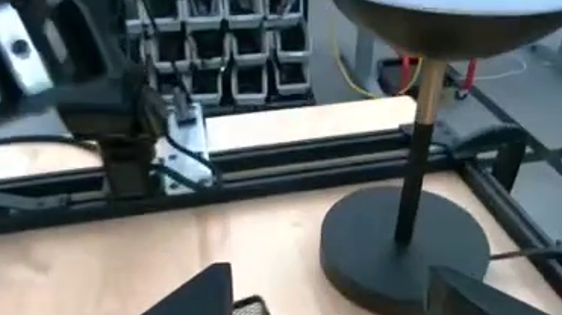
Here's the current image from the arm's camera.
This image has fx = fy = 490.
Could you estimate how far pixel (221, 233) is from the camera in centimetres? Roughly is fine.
~49 cm
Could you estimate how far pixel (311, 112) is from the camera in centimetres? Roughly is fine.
~68 cm
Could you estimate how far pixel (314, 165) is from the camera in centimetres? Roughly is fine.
~56 cm
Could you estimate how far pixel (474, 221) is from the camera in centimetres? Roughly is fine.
~46 cm
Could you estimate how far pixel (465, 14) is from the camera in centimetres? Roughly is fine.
~25 cm
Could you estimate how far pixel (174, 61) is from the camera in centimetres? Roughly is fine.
~205 cm
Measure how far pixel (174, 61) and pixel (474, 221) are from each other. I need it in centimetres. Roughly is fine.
~176 cm
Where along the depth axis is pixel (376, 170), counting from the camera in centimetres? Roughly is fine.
~55 cm
